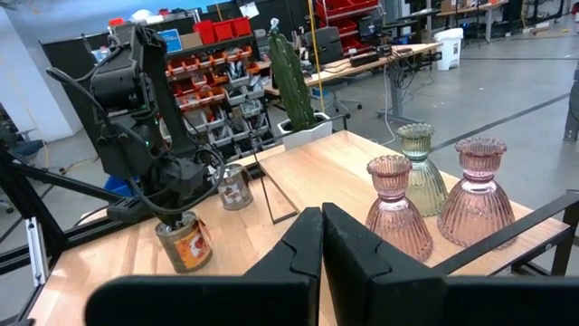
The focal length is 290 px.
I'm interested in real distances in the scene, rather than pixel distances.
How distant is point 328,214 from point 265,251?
0.487m

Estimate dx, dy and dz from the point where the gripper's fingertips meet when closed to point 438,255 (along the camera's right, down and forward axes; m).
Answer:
(0.126, 0.066, 0.164)

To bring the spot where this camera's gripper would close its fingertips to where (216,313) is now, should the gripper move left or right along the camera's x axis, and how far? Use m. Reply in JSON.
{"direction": "left", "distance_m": 0.020}

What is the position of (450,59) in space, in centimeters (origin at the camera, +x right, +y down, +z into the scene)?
(223.3, -147.9, 410.8)

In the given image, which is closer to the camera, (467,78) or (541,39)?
(467,78)

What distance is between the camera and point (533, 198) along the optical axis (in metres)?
1.706

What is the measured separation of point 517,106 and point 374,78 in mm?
2431

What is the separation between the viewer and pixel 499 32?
5043 millimetres

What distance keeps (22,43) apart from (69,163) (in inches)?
70.86

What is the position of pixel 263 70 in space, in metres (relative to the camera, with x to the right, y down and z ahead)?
(-0.263, -0.893, 2.785)

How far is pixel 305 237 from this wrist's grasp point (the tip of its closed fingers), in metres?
0.034

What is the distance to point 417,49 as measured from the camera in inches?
99.63

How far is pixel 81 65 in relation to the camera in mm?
3574

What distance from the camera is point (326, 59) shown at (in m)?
3.082

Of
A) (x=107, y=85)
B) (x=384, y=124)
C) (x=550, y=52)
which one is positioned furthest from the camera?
(x=550, y=52)

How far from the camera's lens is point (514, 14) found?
4.838 meters

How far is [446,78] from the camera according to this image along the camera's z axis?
13.465ft

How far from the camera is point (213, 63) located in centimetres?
218.0

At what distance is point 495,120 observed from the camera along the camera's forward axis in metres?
2.679

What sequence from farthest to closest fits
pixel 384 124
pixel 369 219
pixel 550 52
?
pixel 550 52, pixel 384 124, pixel 369 219

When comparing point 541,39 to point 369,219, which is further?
point 541,39

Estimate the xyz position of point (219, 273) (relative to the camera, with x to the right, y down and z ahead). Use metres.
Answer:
(-0.129, 0.195, 0.528)

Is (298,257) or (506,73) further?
(506,73)

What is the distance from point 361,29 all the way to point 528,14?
11.671ft

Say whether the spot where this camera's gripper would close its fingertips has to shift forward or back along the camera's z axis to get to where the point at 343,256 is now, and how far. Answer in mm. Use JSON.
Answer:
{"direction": "back", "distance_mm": 35}

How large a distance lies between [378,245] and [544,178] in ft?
7.764

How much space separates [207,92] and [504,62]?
4.203 metres
